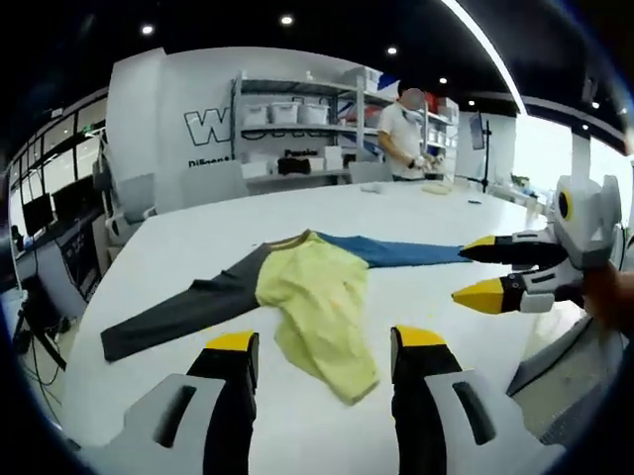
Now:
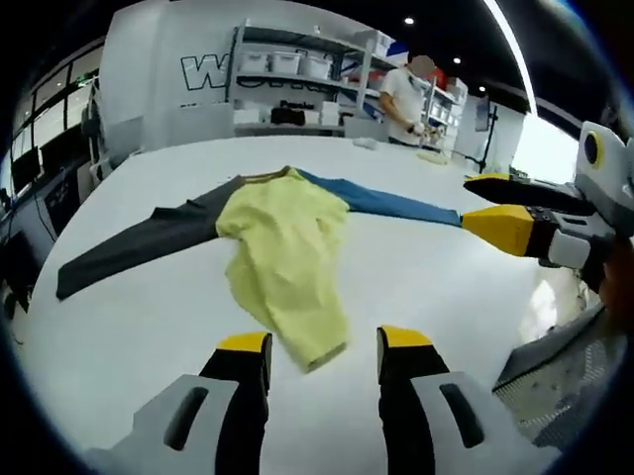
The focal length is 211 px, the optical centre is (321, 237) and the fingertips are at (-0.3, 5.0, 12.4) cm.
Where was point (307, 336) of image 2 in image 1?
[348, 379]
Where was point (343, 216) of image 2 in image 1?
[364, 274]
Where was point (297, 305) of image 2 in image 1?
[338, 357]
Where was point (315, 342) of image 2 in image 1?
[354, 383]
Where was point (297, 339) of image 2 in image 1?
[341, 384]
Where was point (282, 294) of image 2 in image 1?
[324, 350]
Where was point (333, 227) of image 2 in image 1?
[357, 287]
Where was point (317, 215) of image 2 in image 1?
[342, 278]
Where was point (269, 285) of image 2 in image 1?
[314, 345]
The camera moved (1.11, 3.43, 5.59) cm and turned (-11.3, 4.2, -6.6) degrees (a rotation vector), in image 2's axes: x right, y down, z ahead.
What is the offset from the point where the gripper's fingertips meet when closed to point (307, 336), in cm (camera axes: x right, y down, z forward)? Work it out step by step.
Same point in image 1: (348, 379)
Lens distortion: too large to triangulate
Estimated depth ≈ 17.1 cm
Right of the camera ≈ -1.3 cm
Down from the camera ≈ 8.7 cm
From the fingertips = (right, down, depth) - fingertips = (-1.3, 8.7, 17.1) - (-0.3, 5.0, 12.4) = (-1.0, 3.7, 4.7) cm
Between the fingers? no
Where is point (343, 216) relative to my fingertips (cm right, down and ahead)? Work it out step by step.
Same point in image 1: (364, 274)
Lens distortion: too large to triangulate
Estimated depth ≈ 34.9 cm
Right of the camera = (x - centre x) × depth / focal length = (343 - 321) × 34.9 / 211 = 3.6 cm
Down from the camera = (y - centre y) × depth / focal length = (216 - 237) × 34.9 / 211 = -3.5 cm
From the fingertips = (right, down, depth) - fingertips = (3.6, -3.5, 34.9) - (-0.3, 5.0, 12.4) = (3.9, -8.5, 22.5) cm
Between the fingers? no
